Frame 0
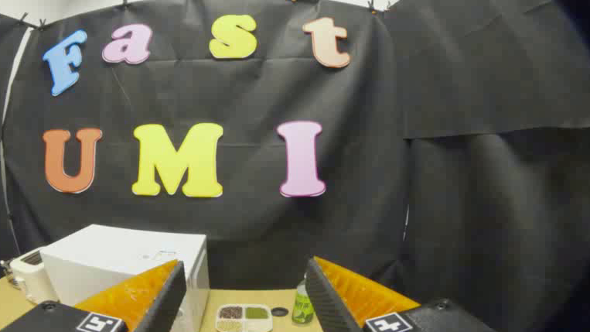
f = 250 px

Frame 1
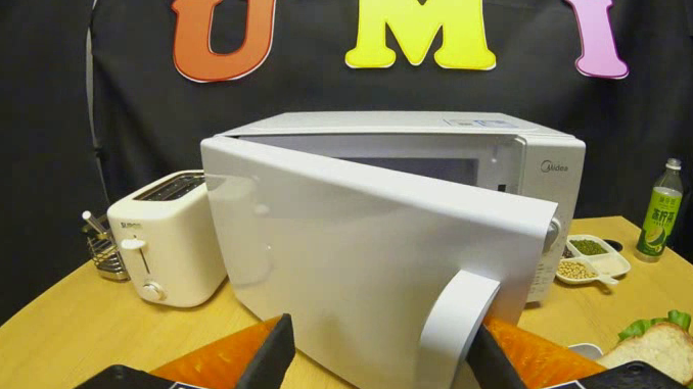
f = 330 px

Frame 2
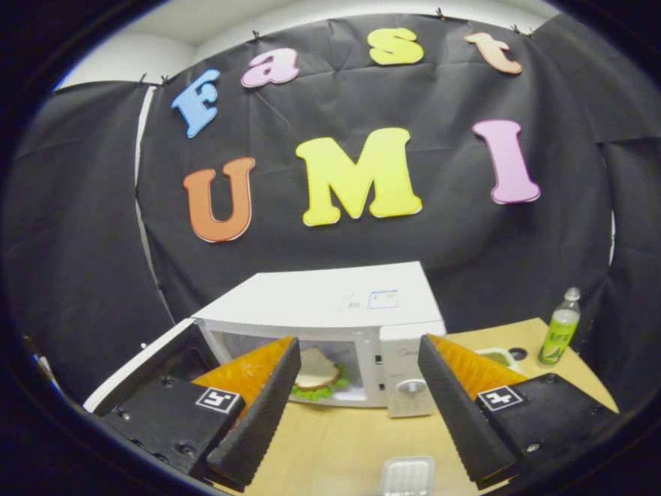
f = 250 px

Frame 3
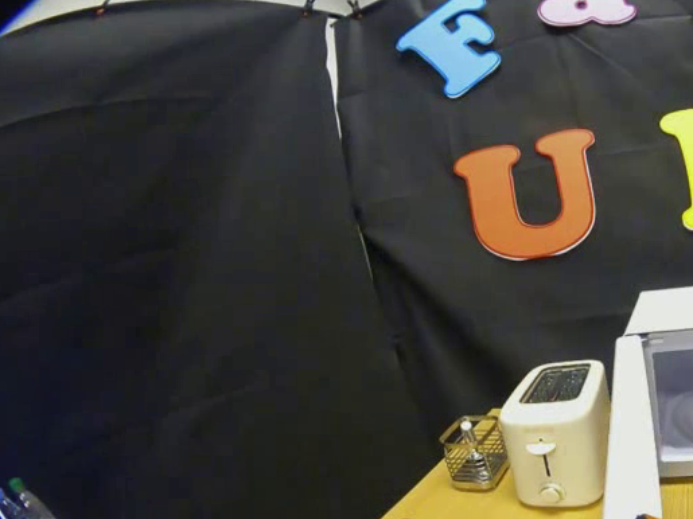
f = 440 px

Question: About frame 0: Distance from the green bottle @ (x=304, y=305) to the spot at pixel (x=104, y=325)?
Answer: approximately 609 millimeters

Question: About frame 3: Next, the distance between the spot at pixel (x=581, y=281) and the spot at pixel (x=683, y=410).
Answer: approximately 374 millimeters

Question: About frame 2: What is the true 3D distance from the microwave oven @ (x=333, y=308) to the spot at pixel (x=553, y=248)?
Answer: approximately 740 millimeters

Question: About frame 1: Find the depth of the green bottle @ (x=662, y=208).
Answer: approximately 335 millimeters

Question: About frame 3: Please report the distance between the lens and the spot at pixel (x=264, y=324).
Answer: approximately 829 millimeters

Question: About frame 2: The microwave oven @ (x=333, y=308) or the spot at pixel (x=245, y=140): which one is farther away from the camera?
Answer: the spot at pixel (x=245, y=140)

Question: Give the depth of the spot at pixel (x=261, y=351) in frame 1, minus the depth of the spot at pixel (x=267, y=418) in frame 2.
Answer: 37 millimeters

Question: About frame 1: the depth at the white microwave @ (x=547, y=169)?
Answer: approximately 276 millimeters

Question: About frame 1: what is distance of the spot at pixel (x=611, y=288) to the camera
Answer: approximately 351 millimeters

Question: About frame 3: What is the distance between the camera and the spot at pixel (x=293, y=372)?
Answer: approximately 836 millimeters

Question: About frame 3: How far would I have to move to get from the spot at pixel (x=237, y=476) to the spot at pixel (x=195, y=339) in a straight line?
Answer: approximately 299 millimeters

